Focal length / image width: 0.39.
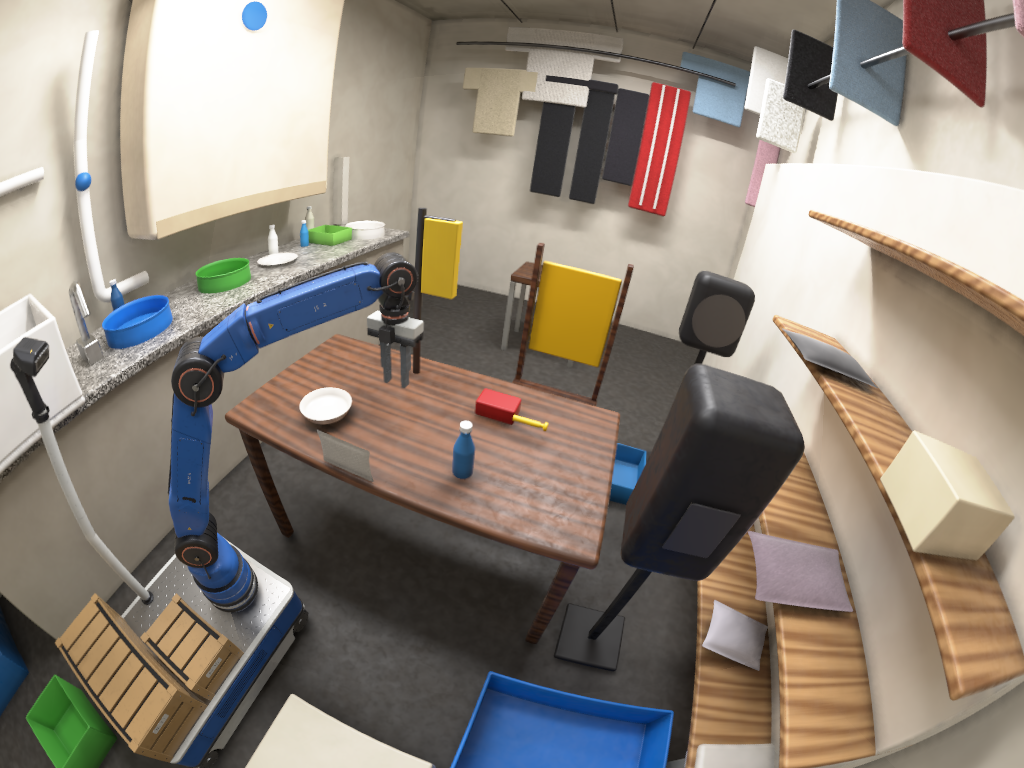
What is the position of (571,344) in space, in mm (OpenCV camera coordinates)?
(282, -187, 1864)

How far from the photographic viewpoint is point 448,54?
3091 mm

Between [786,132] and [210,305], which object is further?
[786,132]

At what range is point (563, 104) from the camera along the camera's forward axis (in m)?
2.921

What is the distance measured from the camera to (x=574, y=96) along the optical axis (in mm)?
2841

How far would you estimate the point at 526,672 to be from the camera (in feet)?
4.017

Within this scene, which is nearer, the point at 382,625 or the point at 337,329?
the point at 382,625

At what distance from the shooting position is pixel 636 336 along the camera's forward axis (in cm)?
391.1

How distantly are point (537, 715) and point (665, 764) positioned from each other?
49.3 cm

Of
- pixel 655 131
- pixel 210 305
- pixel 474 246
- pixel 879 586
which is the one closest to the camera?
pixel 879 586

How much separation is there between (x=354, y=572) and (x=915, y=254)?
2.103 metres

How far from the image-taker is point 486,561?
164.0cm

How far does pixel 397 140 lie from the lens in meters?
3.368

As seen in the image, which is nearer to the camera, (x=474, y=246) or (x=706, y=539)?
(x=706, y=539)

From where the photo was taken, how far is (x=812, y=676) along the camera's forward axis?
1.764ft

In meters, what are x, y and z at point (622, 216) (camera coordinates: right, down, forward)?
(1.081, -1.638, 3.550)

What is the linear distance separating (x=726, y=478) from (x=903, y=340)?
0.823 meters

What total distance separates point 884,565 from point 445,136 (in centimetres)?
459.2

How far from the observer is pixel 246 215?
6.776 ft

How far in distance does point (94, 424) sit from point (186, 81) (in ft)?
5.039

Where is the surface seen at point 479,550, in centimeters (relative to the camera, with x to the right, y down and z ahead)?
(-14.7, 75.2, 168.4)

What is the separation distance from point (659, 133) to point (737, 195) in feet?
3.222

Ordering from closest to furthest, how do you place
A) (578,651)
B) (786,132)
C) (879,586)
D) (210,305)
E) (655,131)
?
(879,586), (578,651), (210,305), (786,132), (655,131)
